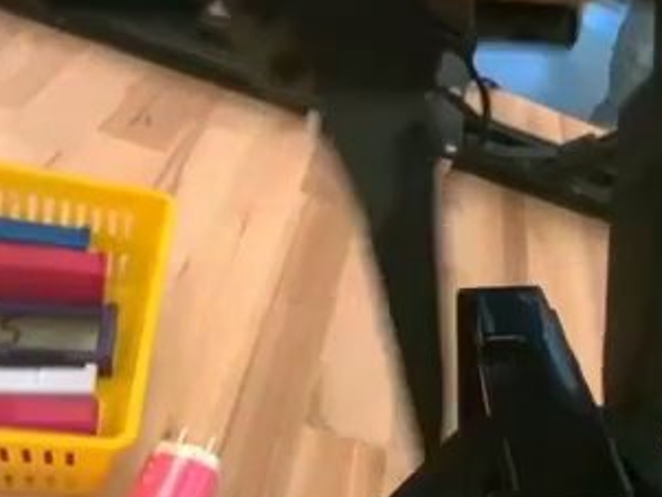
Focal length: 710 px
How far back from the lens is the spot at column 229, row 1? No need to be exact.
10 centimetres

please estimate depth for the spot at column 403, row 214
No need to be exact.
10 centimetres

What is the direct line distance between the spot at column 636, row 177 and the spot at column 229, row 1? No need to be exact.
7 centimetres

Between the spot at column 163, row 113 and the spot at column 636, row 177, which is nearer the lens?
the spot at column 636, row 177

